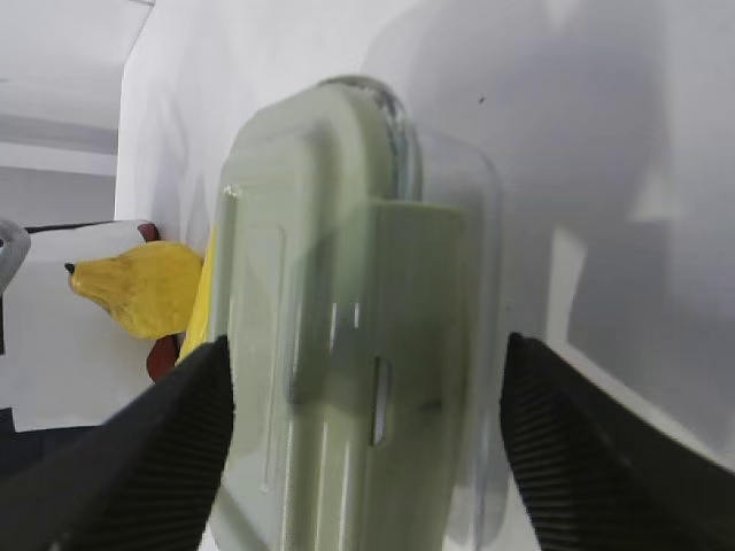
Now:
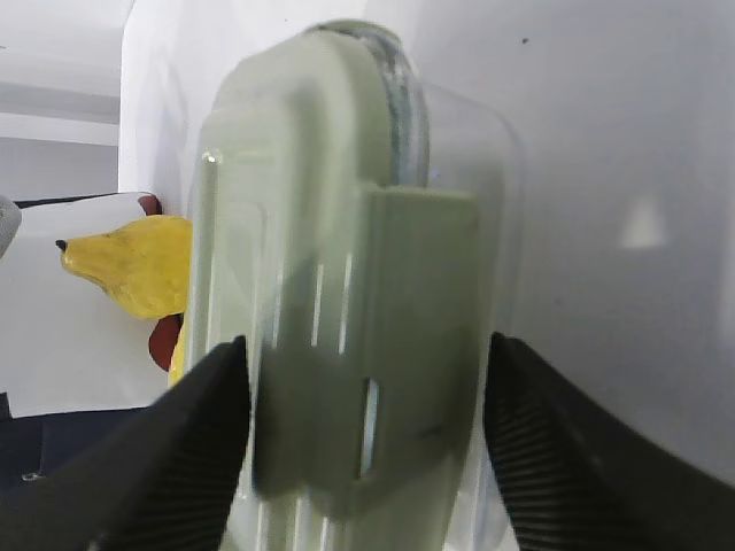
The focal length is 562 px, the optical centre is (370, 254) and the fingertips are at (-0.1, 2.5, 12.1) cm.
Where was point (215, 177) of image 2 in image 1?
[235, 208]
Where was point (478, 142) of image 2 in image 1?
[461, 174]
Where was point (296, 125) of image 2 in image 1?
[313, 159]
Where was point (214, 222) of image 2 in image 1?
[234, 245]
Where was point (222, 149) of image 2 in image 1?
[241, 185]
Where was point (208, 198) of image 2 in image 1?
[228, 226]
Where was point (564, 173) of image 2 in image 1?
[530, 200]
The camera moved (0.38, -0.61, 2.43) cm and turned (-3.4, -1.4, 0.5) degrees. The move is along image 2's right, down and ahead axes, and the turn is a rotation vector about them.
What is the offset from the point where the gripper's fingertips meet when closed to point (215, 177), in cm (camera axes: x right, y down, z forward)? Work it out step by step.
In image 1: (235, 208)
Lens distortion: small
Without the rotation = (235, 208) rotated by (3.4, 1.4, -0.5) degrees = (248, 176)
Parallax in x = 248 - 215 = 33 px
Pixels from centre = 248 - 370 = -122 px
Depth = (focal length × move right - pixels from centre × move ahead) / parallax = (562 × 0.38 - (-122) × 2.43) / 33 = (213.56 - (-296.46)) / 33 = 510.02 / 33 = 15.5 cm
Right of the camera = (x - centre x) × depth / focal length = (215 - 370) × 15.5 / 562 = -4.3 cm
Down from the camera = (y - centre y) × depth / focal length = (177 - 254) × 15.5 / 562 = -2.1 cm
From the fingertips = (right, down, depth) - fingertips = (-4.3, -2.1, 15.5) - (-0.1, 2.5, 12.1) = (-4.2, -4.6, 3.4) cm
Would the fingertips close on that exact spot? no
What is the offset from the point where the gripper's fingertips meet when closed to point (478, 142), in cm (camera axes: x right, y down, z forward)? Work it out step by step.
In image 1: (461, 174)
Lens distortion: small
Without the rotation = (461, 174) rotated by (3.4, 1.4, -0.5) degrees = (475, 138)
Parallax in y = 138 - 142 = -4 px, too small to triangulate
Estimated depth ≈ 14.8 cm
Right of the camera = (x - centre x) × depth / focal length = (478 - 370) × 14.8 / 562 = 2.8 cm
Down from the camera = (y - centre y) × depth / focal length = (142 - 254) × 14.8 / 562 = -2.9 cm
From the fingertips = (right, down, depth) - fingertips = (2.8, -2.9, 14.8) - (-0.1, 2.5, 12.1) = (2.9, -5.4, 2.7) cm
Would the fingertips close on that exact spot? no
